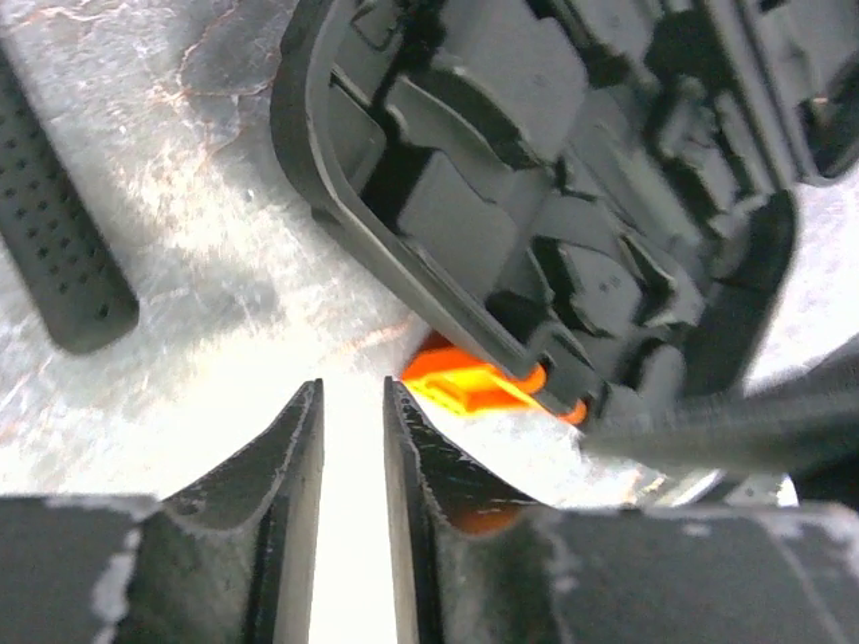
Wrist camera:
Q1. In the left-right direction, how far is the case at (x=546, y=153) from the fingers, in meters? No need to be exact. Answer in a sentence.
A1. The left-right offset of the case at (x=546, y=153) with respect to the end effector is 0.06 m to the right.

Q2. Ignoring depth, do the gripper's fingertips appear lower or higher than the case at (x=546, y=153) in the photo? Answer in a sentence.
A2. In the photo, the gripper's fingertips appear lower than the case at (x=546, y=153).

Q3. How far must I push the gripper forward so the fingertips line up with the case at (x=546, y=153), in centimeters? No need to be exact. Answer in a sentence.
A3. In the pointing direction, the distance still to close between the jaws and the case at (x=546, y=153) is 6 cm.

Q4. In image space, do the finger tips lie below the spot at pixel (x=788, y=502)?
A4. No.

